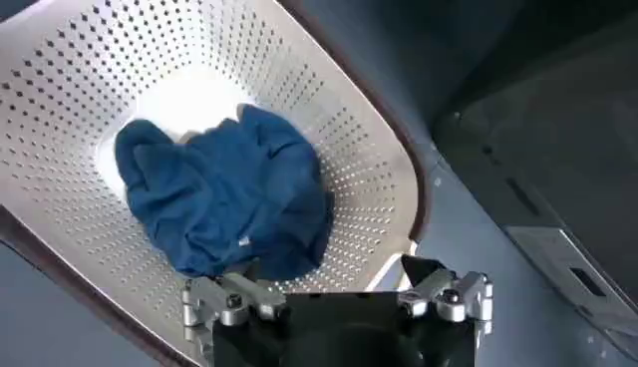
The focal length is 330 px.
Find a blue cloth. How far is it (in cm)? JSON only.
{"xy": [224, 195], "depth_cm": 36.1}
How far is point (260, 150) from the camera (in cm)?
38.4
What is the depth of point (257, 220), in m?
0.364
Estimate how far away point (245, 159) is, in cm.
37.8
